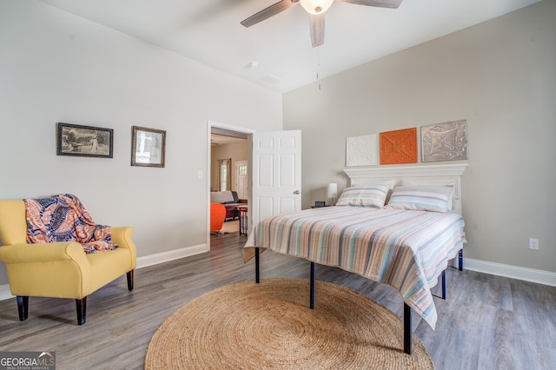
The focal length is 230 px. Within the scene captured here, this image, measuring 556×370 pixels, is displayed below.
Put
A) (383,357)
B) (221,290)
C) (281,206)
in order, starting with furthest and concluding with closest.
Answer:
1. (281,206)
2. (221,290)
3. (383,357)

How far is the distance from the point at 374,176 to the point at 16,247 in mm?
4020

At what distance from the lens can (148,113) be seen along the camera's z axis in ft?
10.4

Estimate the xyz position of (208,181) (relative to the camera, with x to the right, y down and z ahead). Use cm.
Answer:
(-113, -6, 383)

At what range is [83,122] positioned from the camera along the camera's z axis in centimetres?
266

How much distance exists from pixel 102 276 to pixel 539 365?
9.91 feet

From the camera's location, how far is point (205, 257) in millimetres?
3445

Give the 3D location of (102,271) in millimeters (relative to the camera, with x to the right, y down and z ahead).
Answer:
(-1450, 713, 1937)

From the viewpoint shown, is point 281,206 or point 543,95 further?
point 281,206

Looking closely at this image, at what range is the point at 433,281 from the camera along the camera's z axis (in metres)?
1.43

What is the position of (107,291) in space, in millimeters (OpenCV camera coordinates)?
(-1705, 1063, 2346)

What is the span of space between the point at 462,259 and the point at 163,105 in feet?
14.4

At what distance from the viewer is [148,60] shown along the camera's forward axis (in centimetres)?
316

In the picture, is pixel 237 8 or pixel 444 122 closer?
pixel 237 8

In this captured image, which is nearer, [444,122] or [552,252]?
[552,252]

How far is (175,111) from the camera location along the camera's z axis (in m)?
3.43

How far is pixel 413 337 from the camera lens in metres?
1.60

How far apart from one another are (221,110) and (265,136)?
89 centimetres

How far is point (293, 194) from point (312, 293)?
2.32m

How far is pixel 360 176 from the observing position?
3.83 m

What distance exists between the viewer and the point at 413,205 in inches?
111

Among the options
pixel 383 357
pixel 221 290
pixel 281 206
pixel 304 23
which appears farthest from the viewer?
pixel 281 206

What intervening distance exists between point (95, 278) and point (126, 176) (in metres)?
1.47
